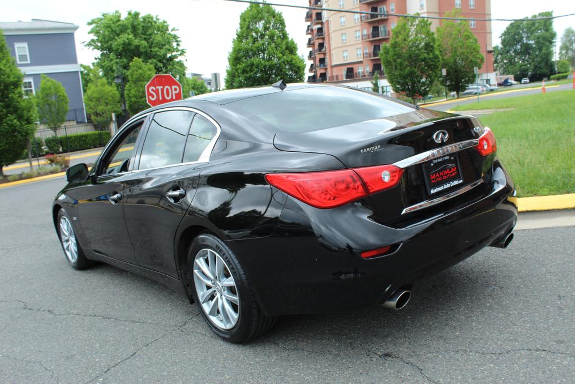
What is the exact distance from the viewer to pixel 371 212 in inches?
108

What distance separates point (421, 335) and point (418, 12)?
76166mm

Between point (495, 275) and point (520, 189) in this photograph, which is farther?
point (520, 189)

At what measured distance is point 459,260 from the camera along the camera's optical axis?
10.1 ft

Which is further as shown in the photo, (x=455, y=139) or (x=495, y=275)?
(x=495, y=275)

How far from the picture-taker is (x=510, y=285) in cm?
383

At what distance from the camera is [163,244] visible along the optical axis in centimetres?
376

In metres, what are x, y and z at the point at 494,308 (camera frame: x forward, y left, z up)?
(3.47, -1.39, -0.78)

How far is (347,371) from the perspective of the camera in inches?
114

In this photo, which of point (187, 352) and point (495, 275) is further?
point (495, 275)

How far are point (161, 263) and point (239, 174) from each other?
1198 mm

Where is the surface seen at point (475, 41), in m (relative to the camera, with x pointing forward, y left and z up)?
(56.74, -20.68, 16.58)

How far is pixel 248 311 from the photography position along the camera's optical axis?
3.15m

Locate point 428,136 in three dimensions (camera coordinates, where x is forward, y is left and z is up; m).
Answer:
(3.03, -0.83, 0.33)

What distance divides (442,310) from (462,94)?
6593cm

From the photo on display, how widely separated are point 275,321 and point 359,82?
77.4 meters

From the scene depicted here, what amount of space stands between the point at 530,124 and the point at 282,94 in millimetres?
10075

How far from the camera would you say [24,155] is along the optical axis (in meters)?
19.2

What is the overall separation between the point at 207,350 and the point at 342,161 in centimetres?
155

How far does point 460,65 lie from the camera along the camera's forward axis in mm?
55399

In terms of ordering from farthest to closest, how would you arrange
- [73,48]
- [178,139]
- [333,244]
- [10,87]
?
[73,48]
[10,87]
[178,139]
[333,244]

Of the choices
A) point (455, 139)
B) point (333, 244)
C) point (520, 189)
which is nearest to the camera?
point (333, 244)

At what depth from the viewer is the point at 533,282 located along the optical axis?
3.85 meters
